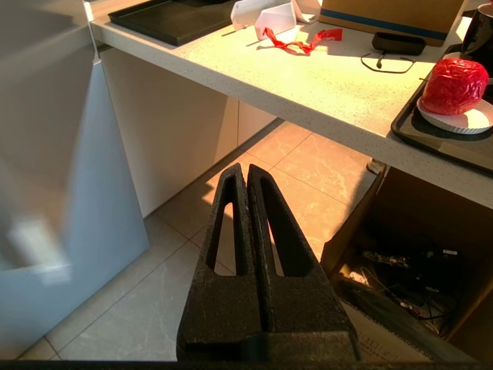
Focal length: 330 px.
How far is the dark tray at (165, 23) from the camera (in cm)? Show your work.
Physical size ≈ 27.3 cm
Endpoints: (114, 23), (231, 23)
Size in the image = 231 − 114 = 117 px
Distance = focal length × physical size ÷ size in the image = 330 × 27.3 ÷ 117 = 77.0 cm
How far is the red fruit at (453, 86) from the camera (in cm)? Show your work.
Physical size ≈ 7.2 cm
Endpoints: (430, 77), (481, 98)
Size in the image = √((481 − 430)² + (98 − 77)²) = 55 px
Distance = focal length × physical size ÷ size in the image = 330 × 7.2 ÷ 55 = 43.2 cm
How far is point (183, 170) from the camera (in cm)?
136.8
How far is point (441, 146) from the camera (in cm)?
42.0
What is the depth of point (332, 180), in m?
1.587
